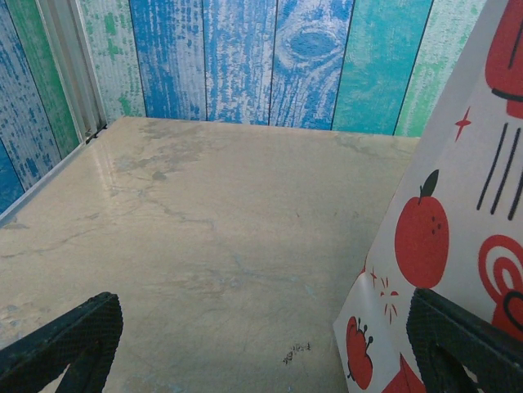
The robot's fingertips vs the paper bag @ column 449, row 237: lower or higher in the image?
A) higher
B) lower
B
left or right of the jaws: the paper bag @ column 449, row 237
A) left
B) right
B
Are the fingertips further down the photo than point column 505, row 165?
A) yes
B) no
A
